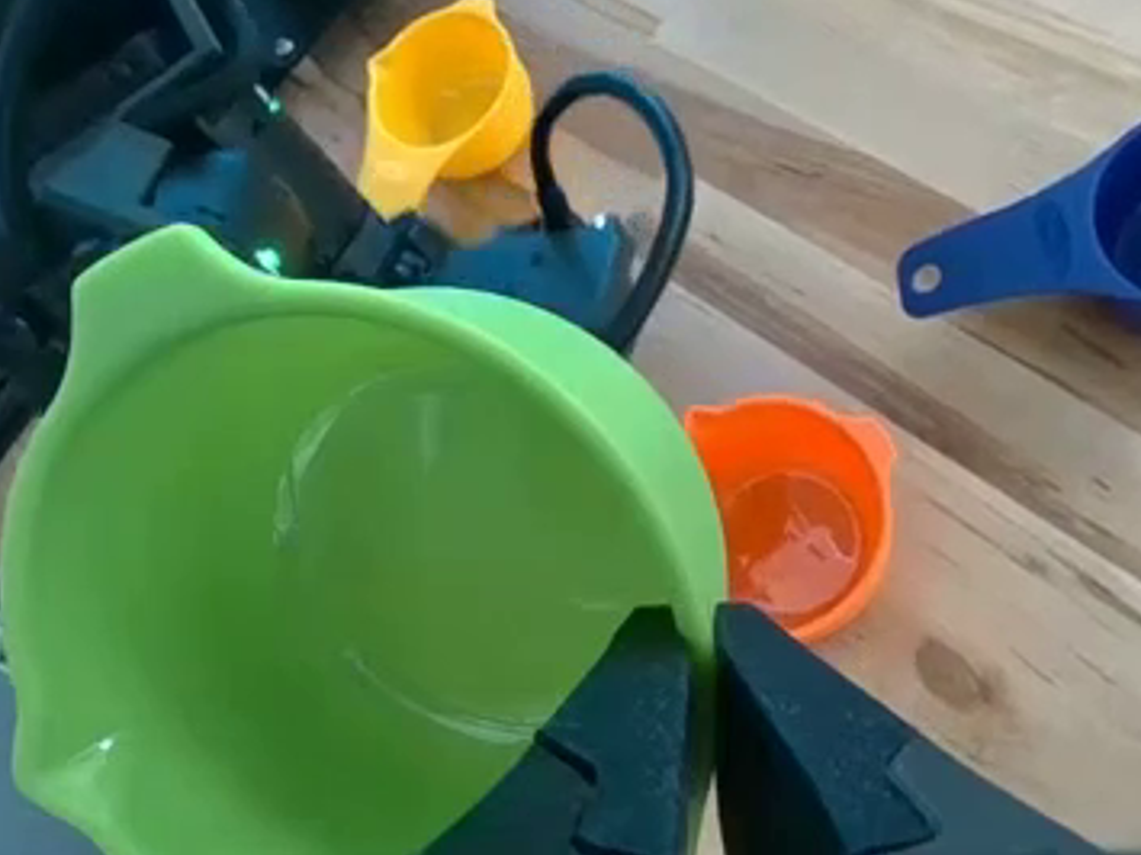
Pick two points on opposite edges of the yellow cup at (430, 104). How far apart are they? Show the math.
Real span ~ 7.4 cm
Opposite edges: (398, 36), (466, 178)
Apparent span = sqrt((466 - 398)**2 + (178 - 36)**2) = 157 px
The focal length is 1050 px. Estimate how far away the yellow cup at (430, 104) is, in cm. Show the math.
Distance = focal length * real span / apparent span = 1050 * 7.4 / 157 = 49.5 cm
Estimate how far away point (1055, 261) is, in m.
0.35
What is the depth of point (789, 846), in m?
0.07
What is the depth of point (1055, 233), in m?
0.35
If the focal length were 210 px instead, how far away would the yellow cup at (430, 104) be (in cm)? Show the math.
Distance = focal length * real span / apparent span = 210 * 7.4 / 157 = 9.9 cm
